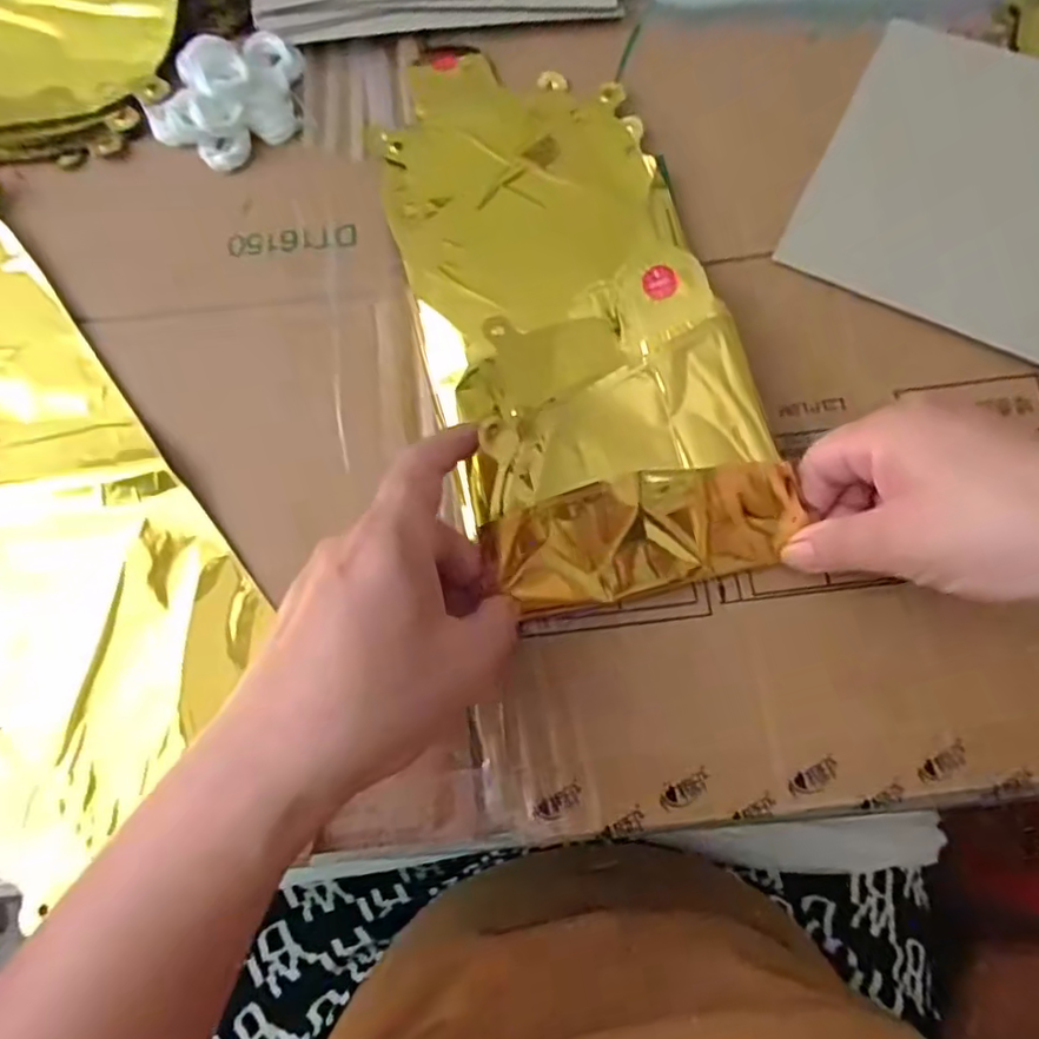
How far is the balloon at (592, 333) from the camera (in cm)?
34.3
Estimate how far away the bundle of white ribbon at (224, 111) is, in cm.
37.1
